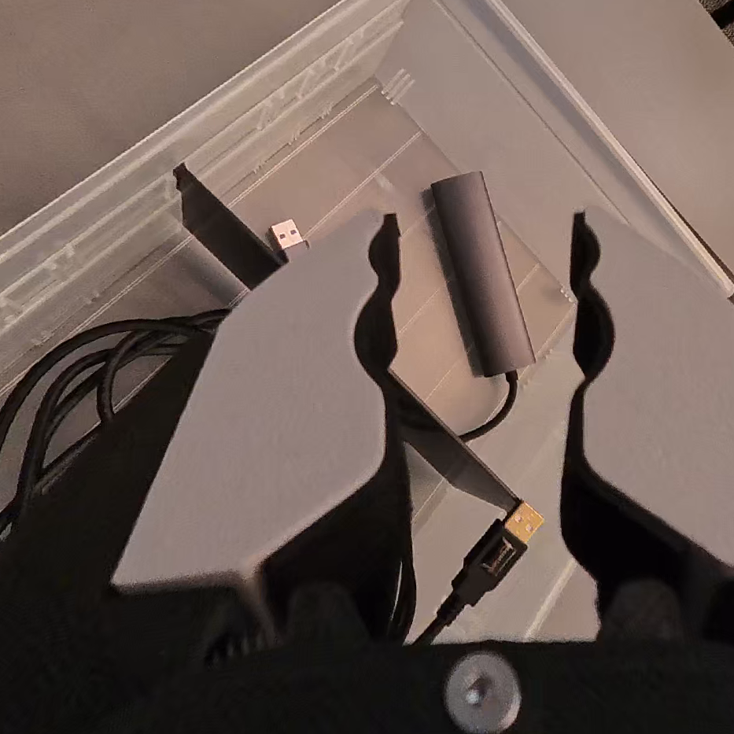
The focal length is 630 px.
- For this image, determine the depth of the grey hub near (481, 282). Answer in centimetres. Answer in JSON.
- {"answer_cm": 33.2}
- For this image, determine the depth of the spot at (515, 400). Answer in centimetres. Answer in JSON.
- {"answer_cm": 34.2}
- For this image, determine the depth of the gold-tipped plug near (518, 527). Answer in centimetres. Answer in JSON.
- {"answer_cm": 26.2}
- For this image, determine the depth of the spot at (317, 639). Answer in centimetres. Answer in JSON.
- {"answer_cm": 6.4}
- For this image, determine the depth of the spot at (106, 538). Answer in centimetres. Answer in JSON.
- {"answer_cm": 7.7}
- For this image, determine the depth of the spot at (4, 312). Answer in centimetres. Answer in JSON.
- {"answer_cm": 23.4}
